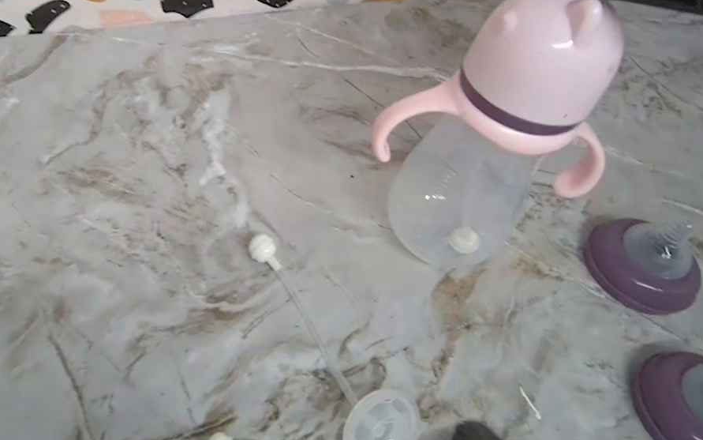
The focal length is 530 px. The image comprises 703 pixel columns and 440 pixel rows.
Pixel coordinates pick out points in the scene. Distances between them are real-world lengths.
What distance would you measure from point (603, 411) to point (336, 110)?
269mm

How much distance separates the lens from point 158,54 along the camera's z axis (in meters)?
0.477

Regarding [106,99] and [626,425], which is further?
[106,99]

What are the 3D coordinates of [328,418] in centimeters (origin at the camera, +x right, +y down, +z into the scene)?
(-1.8, 10.8, 33.5)

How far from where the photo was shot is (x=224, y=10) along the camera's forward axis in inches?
21.21

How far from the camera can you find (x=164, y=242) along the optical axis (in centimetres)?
36.7

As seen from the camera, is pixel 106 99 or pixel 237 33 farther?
pixel 237 33

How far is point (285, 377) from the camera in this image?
0.342m

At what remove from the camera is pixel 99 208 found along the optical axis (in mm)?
366

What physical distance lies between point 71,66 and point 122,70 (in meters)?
0.050

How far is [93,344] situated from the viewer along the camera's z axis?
314 millimetres

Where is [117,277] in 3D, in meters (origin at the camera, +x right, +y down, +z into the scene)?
(-0.160, 0.039, 0.342)

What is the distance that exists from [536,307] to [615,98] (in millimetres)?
255

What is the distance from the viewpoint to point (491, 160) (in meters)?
0.358

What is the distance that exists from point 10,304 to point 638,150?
0.525 m

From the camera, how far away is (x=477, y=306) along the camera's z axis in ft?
1.343

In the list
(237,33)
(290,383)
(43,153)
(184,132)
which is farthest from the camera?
(237,33)

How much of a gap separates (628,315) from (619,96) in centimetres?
23.1

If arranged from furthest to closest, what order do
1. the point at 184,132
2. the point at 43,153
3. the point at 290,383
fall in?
the point at 184,132 > the point at 43,153 > the point at 290,383

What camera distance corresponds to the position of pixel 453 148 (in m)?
0.371

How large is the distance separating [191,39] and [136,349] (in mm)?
306

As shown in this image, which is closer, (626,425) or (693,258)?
(626,425)

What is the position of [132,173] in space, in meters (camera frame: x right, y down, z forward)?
(-0.174, -0.033, 0.392)
